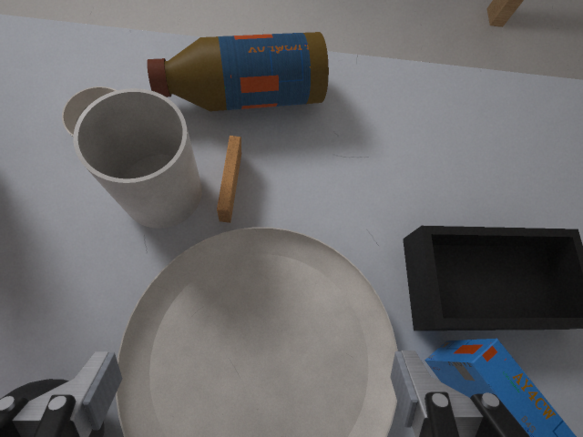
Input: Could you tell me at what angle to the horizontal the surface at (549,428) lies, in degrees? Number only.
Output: 0
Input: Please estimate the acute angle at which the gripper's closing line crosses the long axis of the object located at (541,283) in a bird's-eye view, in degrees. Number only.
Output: 1
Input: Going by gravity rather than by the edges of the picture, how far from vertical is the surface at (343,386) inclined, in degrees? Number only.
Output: 90
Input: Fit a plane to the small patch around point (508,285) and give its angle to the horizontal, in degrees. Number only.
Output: 0
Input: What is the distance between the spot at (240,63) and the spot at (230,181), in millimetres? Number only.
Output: 93
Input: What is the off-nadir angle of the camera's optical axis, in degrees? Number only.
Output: 20
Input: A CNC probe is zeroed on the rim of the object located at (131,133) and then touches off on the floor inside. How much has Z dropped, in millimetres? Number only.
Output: 79
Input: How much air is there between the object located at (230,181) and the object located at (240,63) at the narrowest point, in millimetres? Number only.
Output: 30
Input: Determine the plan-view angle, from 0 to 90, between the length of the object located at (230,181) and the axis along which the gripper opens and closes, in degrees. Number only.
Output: 84
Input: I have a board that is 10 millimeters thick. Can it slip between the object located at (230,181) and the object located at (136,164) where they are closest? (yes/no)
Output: yes
